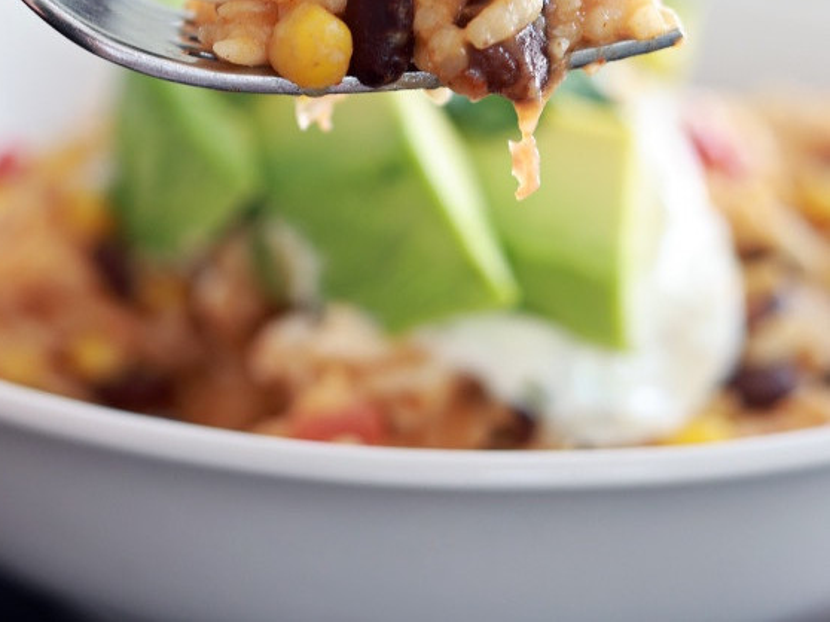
**Question:** Estimate the distance between the camera and the diced tomato seen at (342, 424). Use m.
**Answer:** about 0.290 metres

**Question:** The yellow corn kernel seen at (311, 46) is less than 0.1 metres from camera, true?
**Answer:** no

**Question:** What's the depth to pixel (818, 360) in m?
**Answer:** about 0.320 metres

